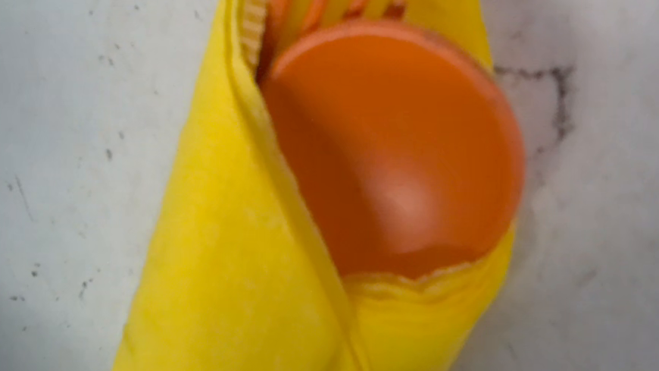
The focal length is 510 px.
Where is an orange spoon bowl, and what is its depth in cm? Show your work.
Position in the image: (397, 130)
Endpoints: (357, 20), (446, 267)
Apparent size = √((446 − 357)² + (267 − 20)²) = 263 px
True size ≈ 3.7 cm
Depth = focal length × true size / apparent size = 510 × 3.7 / 263 = 7.2 cm
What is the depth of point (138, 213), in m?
0.12
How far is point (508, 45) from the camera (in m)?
0.08
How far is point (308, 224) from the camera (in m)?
0.07
